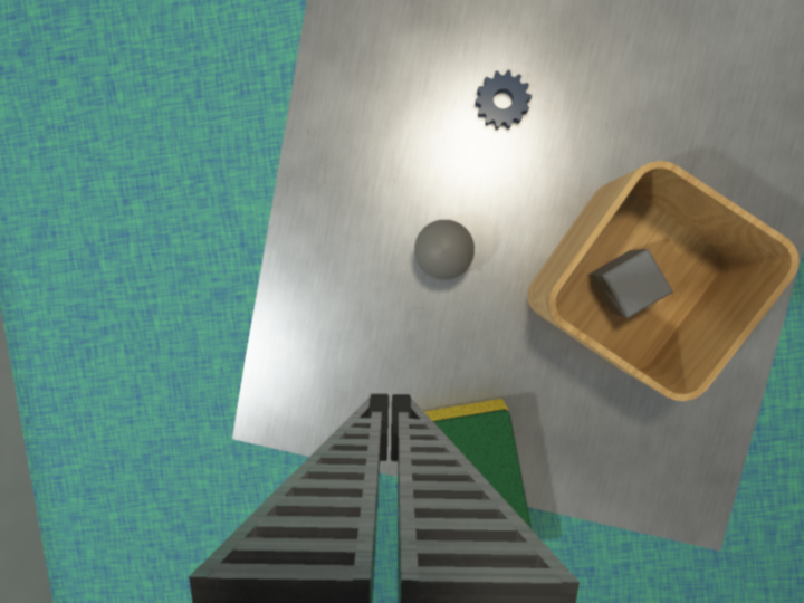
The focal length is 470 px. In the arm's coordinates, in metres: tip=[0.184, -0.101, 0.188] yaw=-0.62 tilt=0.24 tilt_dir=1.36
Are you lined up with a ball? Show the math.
Ball: pixel (444, 249)
Where the gripper would land: (415, 336)
Offset right in the picture: about 0.019 m
Offset up in the picture: about 0.061 m
Picture right, in the arm's axes = (cos(yaw), sin(yaw)) = (cos(-0.62), sin(-0.62)) = (0.814, -0.581)
Picture up, in the arm's axes = (-sin(yaw), cos(yaw)) = (0.581, 0.814)
Move = offset right * picture right + offset up * picture up = 0.019 * (0.814, -0.581) + 0.061 * (0.581, 0.814) = (0.051, 0.039) m
New position = tip + move = (0.184, -0.101) + (0.051, 0.039) = (0.235, -0.062) m
Length of the move = sqrt(0.051^2 + 0.039^2) = 0.064 m
Lined up (within 0.02 m)? 0.064 >= 0.02, so no
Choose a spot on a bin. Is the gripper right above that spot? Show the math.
Bin: pixel (695, 258)
Where the gripper would land: (415, 336)
Offset right in the picture: about 0.185 m
Offset up in the picture: about 0.059 m
Picture right, in the arm's axes = (cos(yaw), sin(yaw)) = (cos(-0.62), sin(-0.62)) = (0.814, -0.581)
Picture up, in the arm's axes = (-sin(yaw), cos(yaw)) = (0.581, 0.814)
Move = offset right * picture right + offset up * picture up = 0.185 * (0.814, -0.581) + 0.059 * (0.581, 0.814) = (0.185, -0.059) m
New position = tip + move = (0.184, -0.101) + (0.185, -0.059) = (0.369, -0.160) m
Length of the move = sqrt(0.185^2 + (-0.059)^2) = 0.194 m
Lined up (within 0.02 m)? 0.194 >= 0.02, so no
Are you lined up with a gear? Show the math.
Gear: pixel (508, 88)
Where the gripper would land: (415, 336)
Offset right in the picture: about 0.057 m
Offset up in the picture: about 0.167 m
Picture right, in the arm's axes = (cos(yaw), sin(yaw)) = (cos(-0.62), sin(-0.62)) = (0.814, -0.581)
Picture up, in the arm's axes = (-sin(yaw), cos(yaw)) = (0.581, 0.814)
Move = offset right * picture right + offset up * picture up = 0.057 * (0.814, -0.581) + 0.167 * (0.581, 0.814) = (0.143, 0.103) m
New position = tip + move = (0.184, -0.101) + (0.143, 0.103) = (0.327, 0.002) m
Length of the move = sqrt(0.143^2 + 0.103^2) = 0.176 m
Lined up (within 0.02 m)? 0.176 >= 0.02, so no
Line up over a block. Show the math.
Block: pixel (631, 283)
Where the gripper would land: (415, 336)
Offset right in the picture: about 0.134 m
Offset up in the picture: about 0.043 m
Picture right, in the arm's axes = (cos(yaw), sin(yaw)) = (cos(-0.62), sin(-0.62)) = (0.814, -0.581)
Picture up, in the arm's axes = (-sin(yaw), cos(yaw)) = (0.581, 0.814)
Move = offset right * picture right + offset up * picture up = 0.134 * (0.814, -0.581) + 0.043 * (0.581, 0.814) = (0.134, -0.043) m
New position = tip + move = (0.184, -0.101) + (0.134, -0.043) = (0.318, -0.144) m
Length of the move = sqrt(0.134^2 + (-0.043)^2) = 0.141 m
Lined up before moving (within 0.02 m)? 0.141 >= 0.02, so no
